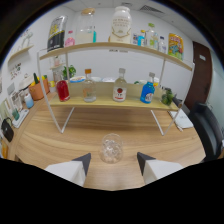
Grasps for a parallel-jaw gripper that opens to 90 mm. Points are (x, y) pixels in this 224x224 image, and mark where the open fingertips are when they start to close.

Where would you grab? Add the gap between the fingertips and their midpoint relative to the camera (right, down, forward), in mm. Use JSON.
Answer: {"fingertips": [[98, 147], [125, 150]], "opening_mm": 86, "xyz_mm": [-1, 114, 257]}

